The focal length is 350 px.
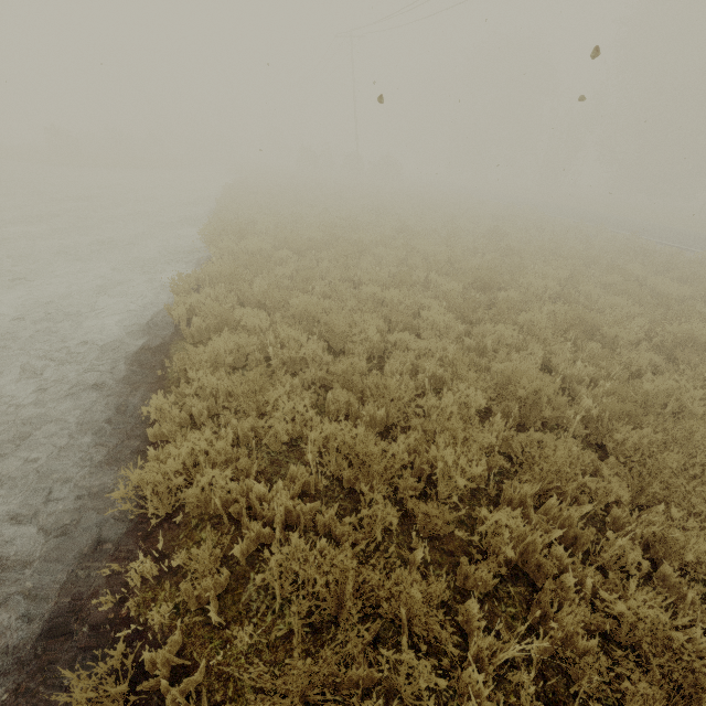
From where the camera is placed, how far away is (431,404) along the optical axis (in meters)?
4.27

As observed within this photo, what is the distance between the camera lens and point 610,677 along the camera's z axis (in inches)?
90.3

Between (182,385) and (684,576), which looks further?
(182,385)

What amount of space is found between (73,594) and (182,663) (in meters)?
1.08

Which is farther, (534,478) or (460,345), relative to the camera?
(460,345)

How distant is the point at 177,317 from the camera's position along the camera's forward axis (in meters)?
6.25

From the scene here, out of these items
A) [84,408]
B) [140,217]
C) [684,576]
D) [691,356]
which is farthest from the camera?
[140,217]

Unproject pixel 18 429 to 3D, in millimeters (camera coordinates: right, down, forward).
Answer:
(-3886, 890, 4098)

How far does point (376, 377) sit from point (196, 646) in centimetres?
288

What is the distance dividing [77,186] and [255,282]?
64.9ft

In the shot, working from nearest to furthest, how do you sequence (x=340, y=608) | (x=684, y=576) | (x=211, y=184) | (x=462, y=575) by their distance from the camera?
1. (x=340, y=608)
2. (x=462, y=575)
3. (x=684, y=576)
4. (x=211, y=184)

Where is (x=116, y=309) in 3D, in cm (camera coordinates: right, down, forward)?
(-472, -87, 704)

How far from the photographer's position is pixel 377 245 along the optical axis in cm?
1127

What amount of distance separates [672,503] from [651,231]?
2250 cm

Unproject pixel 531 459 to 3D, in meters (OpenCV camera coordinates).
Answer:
(1.86, 1.11, 3.68)

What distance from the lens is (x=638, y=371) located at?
5809 mm

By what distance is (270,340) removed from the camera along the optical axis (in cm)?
548

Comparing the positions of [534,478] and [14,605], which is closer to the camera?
[14,605]

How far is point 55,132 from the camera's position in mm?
31125

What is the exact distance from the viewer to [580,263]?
10.9 metres
